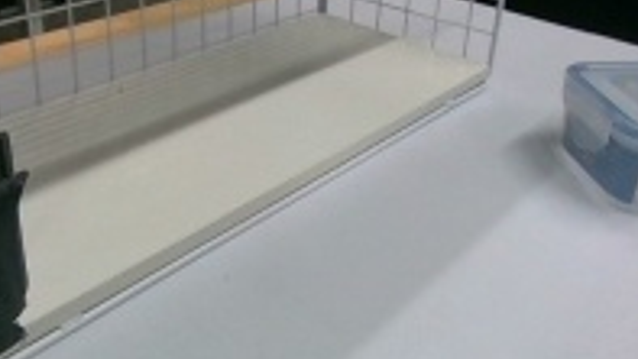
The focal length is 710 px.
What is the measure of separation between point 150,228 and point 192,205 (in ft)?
0.081

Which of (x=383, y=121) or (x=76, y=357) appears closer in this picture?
(x=76, y=357)

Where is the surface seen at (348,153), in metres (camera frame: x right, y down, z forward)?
(0.016, -0.015, 0.388)

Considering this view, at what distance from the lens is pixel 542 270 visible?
1.070 ft

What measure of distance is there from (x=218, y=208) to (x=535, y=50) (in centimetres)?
35.0

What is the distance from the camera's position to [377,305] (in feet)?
0.976

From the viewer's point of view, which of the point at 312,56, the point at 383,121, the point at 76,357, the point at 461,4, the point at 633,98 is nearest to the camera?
the point at 76,357

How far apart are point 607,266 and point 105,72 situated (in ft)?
1.076

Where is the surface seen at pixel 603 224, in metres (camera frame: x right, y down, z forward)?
(0.143, 0.022, 0.360)

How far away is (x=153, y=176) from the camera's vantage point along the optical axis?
1.135 feet

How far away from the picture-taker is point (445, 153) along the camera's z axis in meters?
0.414

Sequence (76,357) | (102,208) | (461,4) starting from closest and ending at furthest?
(76,357) < (102,208) < (461,4)

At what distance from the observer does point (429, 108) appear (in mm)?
445

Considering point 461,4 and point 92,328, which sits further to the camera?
point 461,4

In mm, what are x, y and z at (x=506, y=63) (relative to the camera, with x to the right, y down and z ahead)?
(144, -91, 543)

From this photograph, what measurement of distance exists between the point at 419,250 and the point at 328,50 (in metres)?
0.217

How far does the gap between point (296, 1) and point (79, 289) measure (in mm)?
423

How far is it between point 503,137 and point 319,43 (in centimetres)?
15.8

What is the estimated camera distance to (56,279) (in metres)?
0.277

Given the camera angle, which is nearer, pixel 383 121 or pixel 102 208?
pixel 102 208

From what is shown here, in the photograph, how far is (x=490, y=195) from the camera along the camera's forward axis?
0.377 meters

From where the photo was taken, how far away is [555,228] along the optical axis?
1.166ft

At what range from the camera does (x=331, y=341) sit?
27.9 centimetres
